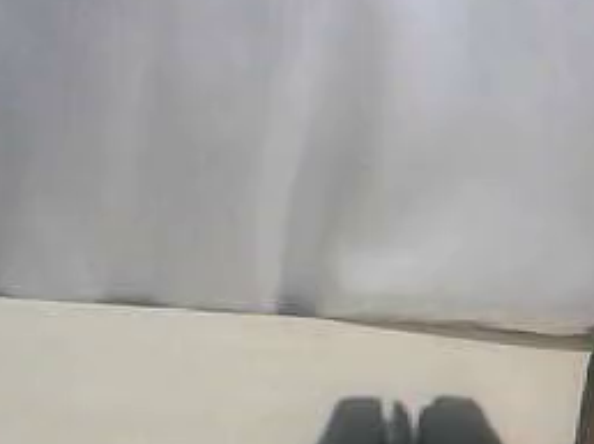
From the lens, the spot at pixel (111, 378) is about 60.1 cm away.
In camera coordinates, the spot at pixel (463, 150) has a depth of 64.6 cm.
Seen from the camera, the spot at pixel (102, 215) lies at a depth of 65.0 cm.
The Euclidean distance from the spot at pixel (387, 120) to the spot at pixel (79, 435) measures 23.5 cm.
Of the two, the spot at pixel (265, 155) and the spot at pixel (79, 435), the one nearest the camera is the spot at pixel (79, 435).
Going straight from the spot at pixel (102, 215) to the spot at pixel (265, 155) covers 9.8 cm.
